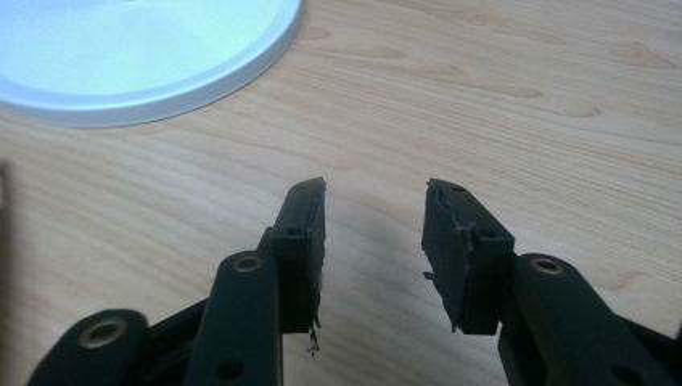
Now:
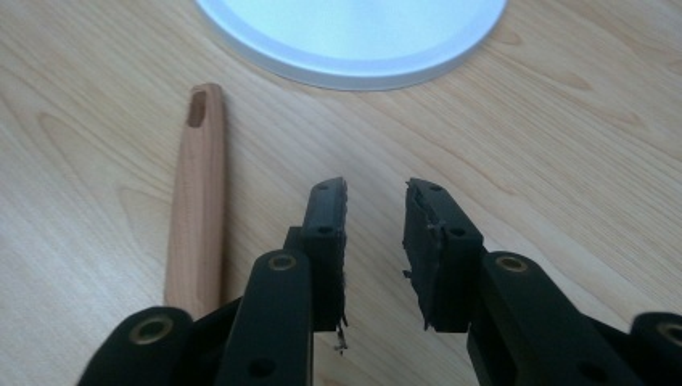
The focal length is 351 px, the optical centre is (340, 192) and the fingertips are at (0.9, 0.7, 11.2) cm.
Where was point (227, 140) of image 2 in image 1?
[8, 208]
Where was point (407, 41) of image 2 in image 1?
[204, 57]
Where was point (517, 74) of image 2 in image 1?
[329, 61]
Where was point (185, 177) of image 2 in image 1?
out of view
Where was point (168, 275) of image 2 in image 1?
out of view
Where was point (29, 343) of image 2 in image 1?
out of view
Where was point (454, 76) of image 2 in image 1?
[266, 79]
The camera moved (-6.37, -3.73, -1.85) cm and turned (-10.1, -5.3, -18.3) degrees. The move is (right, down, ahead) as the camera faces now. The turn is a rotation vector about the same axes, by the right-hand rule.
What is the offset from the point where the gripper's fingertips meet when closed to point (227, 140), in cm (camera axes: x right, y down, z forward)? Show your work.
Same point in image 1: (8, 208)
Lens distortion: small
Corrected for the turn = (8, 208) rotated by (10.1, 5.3, 18.3) degrees = (75, 52)
Shift in x = 75 - 227 = -152 px
Pixels from centre = 75 - 340 = -265 px
Depth = (focal length · move right - pixels from centre · move ahead) / shift = (351 · (-6.37) - (-265) · (-1.85)) / (-152) = (-2235.87 - 490.25) / (-152) = -2726.12 / (-152) = 17.9 cm
Right of the camera = (x - centre x) · depth / focal length = (227 - 340) · 17.9 / 351 = -5.8 cm
Down from the camera = (y - centre y) · depth / focal length = (140 - 192) · 17.9 / 351 = -2.7 cm
Offset = (right, down, depth) - fingertips = (-5.8, -2.7, 17.9) - (0.9, 0.7, 11.2) = (-6.7, -3.4, 6.7) cm
If I closed now, would that point be between the fingertips? no
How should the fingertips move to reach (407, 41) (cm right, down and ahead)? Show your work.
Same point in image 1: (204, 57)
Lens distortion: small
Corrected for the turn = (204, 57) rotated by (10.1, 5.3, 18.3) degrees = (291, -49)
Shift in x = 291 - 407 = -116 px
Pixels from centre = 291 - 340 = -49 px
Depth = (focal length · move right - pixels from centre · move ahead) / shift = (351 · (-6.37) - (-49) · (-1.85)) / (-116) = (-2235.87 - 90.65) / (-116) = -2326.52 / (-116) = 20.1 cm
Right of the camera = (x - centre x) · depth / focal length = (407 - 340) · 20.1 / 351 = 3.8 cm
Down from the camera = (y - centre y) · depth / focal length = (41 - 192) · 20.1 / 351 = -8.6 cm
Offset = (right, down, depth) - fingertips = (3.8, -8.6, 20.1) - (0.9, 0.7, 11.2) = (2.9, -9.3, 8.9) cm
If I closed now, would that point be between the fingertips? no
